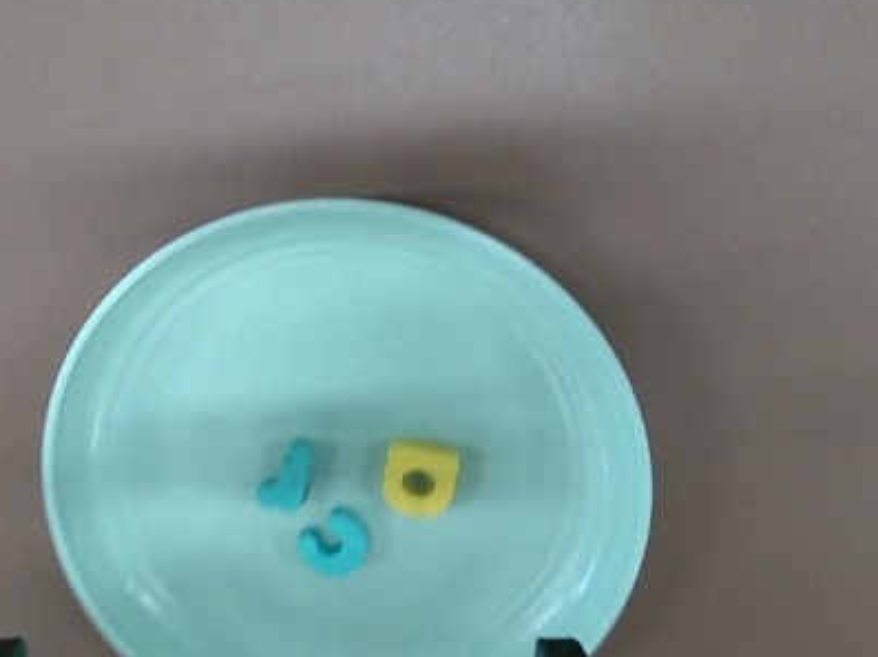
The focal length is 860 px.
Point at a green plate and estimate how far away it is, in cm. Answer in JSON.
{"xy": [158, 432], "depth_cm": 29.6}
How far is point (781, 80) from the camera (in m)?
0.255
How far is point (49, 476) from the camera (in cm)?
28.2
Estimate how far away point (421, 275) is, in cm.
27.3
